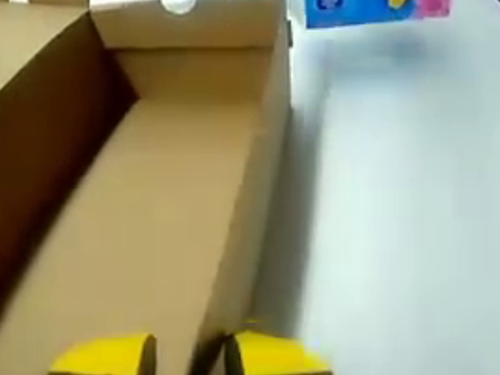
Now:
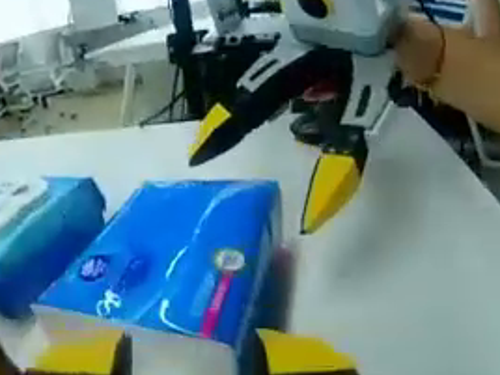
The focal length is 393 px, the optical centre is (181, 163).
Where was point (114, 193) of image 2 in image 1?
out of view
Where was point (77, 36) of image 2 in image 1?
out of view
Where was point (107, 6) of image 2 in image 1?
out of view
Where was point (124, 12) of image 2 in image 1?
out of view
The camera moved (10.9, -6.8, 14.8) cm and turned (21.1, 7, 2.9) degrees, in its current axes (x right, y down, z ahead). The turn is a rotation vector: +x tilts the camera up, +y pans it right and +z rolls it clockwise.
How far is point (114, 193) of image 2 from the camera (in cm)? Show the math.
Same point in image 1: out of view, so can't triangulate
Depth ≈ 39.8 cm
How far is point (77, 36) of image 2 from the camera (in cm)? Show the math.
Same point in image 1: out of view, so can't triangulate
Depth ≈ 430.0 cm
